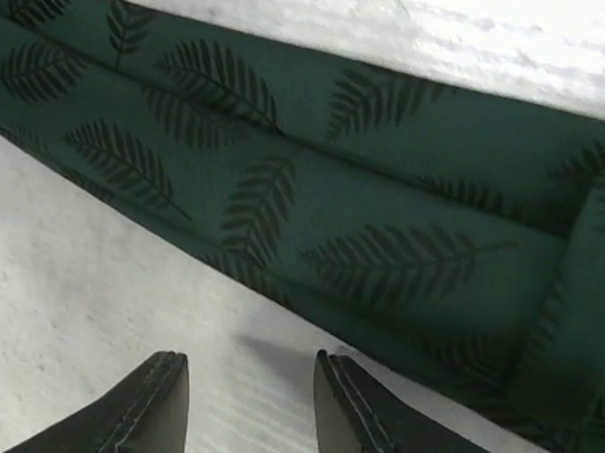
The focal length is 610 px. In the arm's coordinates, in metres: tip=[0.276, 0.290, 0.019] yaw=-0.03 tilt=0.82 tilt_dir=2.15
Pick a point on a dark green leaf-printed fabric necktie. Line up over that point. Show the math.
Dark green leaf-printed fabric necktie: pixel (542, 261)
Going straight down, the gripper lands at: (269, 342)
Offset right in the image ≈ 0.064 m
Offset up in the image ≈ 0.029 m
Image right, in the arm's axes = (cos(yaw), sin(yaw)) = (cos(-0.03), sin(-0.03)) = (1.000, -0.030)
Image up, in the arm's axes = (-sin(yaw), cos(yaw)) = (0.030, 1.000)
Move = offset right × image right + offset up × image up = 0.064 × (1.000, -0.030) + 0.029 × (0.030, 1.000) = (0.065, 0.027) m
Goal = tip + move = (0.276, 0.290) + (0.065, 0.027) = (0.341, 0.317) m
Distance to move = √(0.065² + 0.027²) = 0.070 m
Lined up before the move (within 0.02 m)? 0.070 ≥ 0.02, so no
